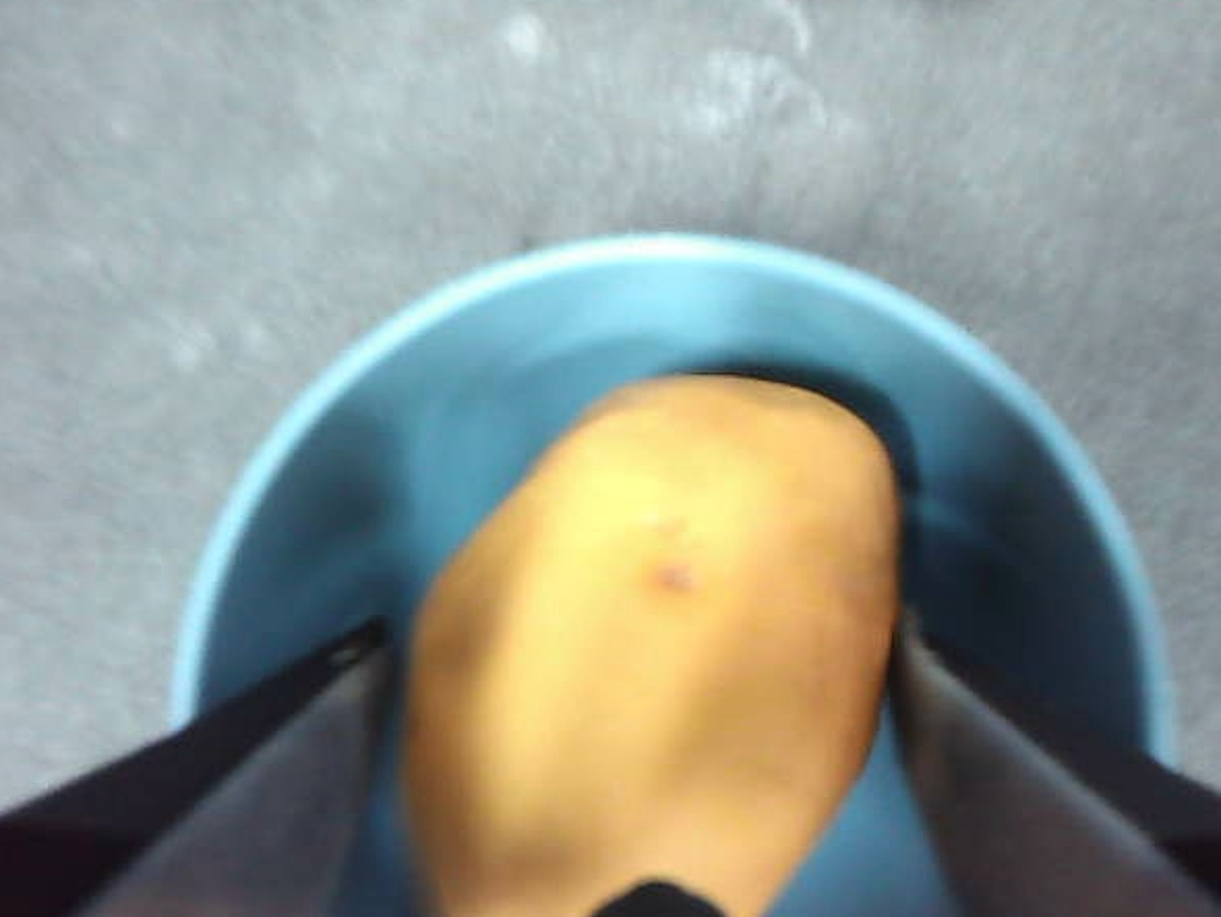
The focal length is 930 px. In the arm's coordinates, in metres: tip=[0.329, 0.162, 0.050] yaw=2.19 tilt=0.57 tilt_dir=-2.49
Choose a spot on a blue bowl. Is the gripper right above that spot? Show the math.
Blue bowl: at (586, 321)
Where the gripper would land: (640, 642)
Offset right in the picture ~ -0.009 m
Offset up in the picture ~ 0.047 m
Picture right, in the arm's axes = (cos(yaw), sin(yaw)) = (cos(2.19), sin(2.19)) = (-0.580, 0.814)
Picture up, in the arm's axes = (-sin(yaw), cos(yaw)) = (-0.814, -0.580)
Move = offset right * picture right + offset up * picture up = -0.009 * (-0.580, 0.814) + 0.047 * (-0.814, -0.580) = (-0.033, -0.035) m
Goal = tip + move = (0.329, 0.162) + (-0.033, -0.035) = (0.296, 0.127) m
Length of the move = sqrt((-0.033)**2 + (-0.035)**2) = 0.048 m
Lined up (within 0.02 m)? 0.048 >= 0.02, so no
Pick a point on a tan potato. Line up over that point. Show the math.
Tan potato: at (667, 593)
Where the gripper would land: (640, 642)
Offset right in the picture ~ 0.003 m
Offset up in the picture ~ 0.005 m
Picture right, in the arm's axes = (cos(yaw), sin(yaw)) = (cos(2.19), sin(2.19)) = (-0.580, 0.814)
Picture up, in the arm's axes = (-sin(yaw), cos(yaw)) = (-0.814, -0.580)
Move = offset right * picture right + offset up * picture up = 0.003 * (-0.580, 0.814) + 0.005 * (-0.814, -0.580) = (-0.006, 0.000) m
Goal = tip + move = (0.329, 0.162) + (-0.006, 0.000) = (0.323, 0.162) m
Length of the move = sqrt((-0.006)**2 + 0.000**2) = 0.006 m
Lined up before moving (within 0.02 m)? 0.006 < 0.02, so yes
